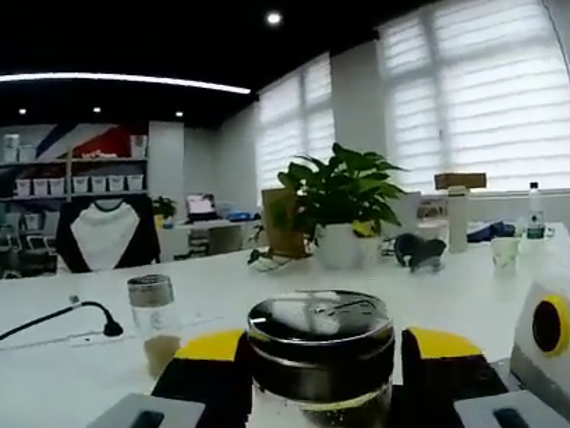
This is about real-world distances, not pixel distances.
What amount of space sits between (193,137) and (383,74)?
392.5 centimetres

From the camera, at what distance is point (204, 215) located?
327.3 centimetres

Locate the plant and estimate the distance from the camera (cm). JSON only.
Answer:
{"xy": [339, 190], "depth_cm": 80.3}

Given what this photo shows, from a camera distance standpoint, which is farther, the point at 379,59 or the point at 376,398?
the point at 379,59

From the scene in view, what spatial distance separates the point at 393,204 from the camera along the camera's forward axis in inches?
48.86

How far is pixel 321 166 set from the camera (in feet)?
2.88

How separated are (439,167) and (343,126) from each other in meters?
1.15

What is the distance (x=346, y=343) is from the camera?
83 millimetres

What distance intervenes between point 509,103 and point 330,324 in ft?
7.68

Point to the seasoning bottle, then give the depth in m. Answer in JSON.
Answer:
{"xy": [321, 395], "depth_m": 0.081}

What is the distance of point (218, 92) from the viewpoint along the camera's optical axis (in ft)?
15.63

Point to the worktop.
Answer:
(56,381)

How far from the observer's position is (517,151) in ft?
5.19

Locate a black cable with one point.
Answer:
(14, 329)

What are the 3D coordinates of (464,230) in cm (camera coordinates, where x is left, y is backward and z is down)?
(-58.8, -83.9, 6.0)

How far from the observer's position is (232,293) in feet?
2.17

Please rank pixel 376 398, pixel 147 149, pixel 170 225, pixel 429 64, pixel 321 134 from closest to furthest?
1. pixel 376 398
2. pixel 429 64
3. pixel 170 225
4. pixel 321 134
5. pixel 147 149

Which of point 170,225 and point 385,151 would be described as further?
point 170,225

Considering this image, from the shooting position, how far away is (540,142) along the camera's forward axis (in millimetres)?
1427

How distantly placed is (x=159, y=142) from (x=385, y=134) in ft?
13.08

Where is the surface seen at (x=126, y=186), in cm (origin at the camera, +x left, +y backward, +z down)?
(264.7, -434.2, -42.7)
